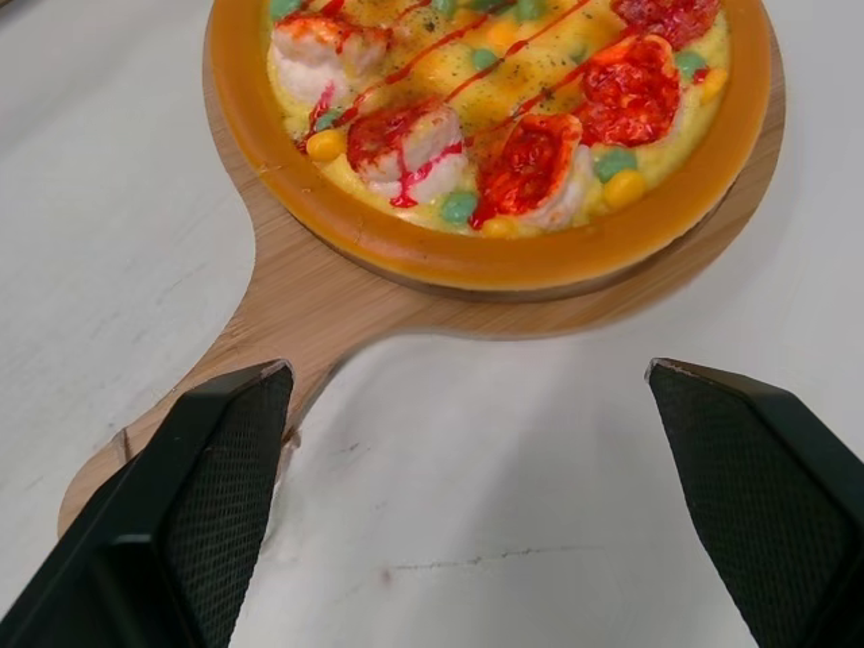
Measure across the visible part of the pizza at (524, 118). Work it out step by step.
Real size ≈ 12.5 cm
Opposite edges: (284, 118), (712, 118)
Apparent size = 712 - 284 = 428 px
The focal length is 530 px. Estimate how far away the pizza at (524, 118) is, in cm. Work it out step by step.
Depth = focal length · real size / apparent size = 530 · 12.5 / 428 = 15.5 cm
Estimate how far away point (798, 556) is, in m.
0.06
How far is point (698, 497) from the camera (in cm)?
8.6
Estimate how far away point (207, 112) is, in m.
0.17
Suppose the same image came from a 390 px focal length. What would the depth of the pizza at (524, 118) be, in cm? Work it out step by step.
Depth = focal length · real size / apparent size = 390 · 12.5 / 428 = 11.4 cm
